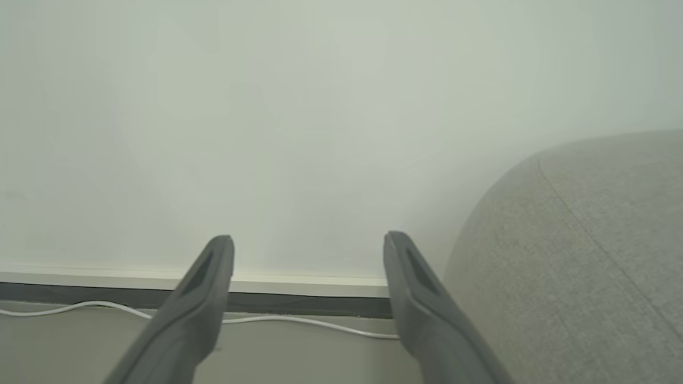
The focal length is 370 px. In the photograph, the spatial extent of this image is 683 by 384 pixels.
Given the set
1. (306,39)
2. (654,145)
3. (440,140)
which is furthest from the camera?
(440,140)

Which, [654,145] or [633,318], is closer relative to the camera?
[633,318]

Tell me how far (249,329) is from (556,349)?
46.0cm

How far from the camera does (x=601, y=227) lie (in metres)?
0.195

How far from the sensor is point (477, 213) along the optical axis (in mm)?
312

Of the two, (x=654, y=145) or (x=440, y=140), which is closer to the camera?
(x=654, y=145)

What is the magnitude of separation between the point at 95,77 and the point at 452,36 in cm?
38.1

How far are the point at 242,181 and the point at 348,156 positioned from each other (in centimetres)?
13.7

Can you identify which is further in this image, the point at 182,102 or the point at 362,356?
the point at 362,356

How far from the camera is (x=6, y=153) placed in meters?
0.446

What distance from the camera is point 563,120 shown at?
0.417 metres

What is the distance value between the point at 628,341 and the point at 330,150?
33.2cm

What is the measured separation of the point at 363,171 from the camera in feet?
1.487

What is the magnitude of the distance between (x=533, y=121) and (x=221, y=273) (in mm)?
412

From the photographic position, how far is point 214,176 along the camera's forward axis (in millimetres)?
459

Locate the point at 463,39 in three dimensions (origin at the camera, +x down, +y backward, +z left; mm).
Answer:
(-146, -377, -115)

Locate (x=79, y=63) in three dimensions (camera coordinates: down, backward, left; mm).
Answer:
(-143, -388, 289)

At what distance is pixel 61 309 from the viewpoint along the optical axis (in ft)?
1.844

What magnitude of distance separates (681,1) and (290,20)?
13.94 inches

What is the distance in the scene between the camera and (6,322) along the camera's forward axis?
540mm

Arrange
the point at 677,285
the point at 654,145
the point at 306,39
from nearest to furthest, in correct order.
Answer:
the point at 677,285 < the point at 654,145 < the point at 306,39

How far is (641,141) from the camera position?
0.259 m

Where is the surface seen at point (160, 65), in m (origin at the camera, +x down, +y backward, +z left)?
(-0.137, -0.390, 0.195)
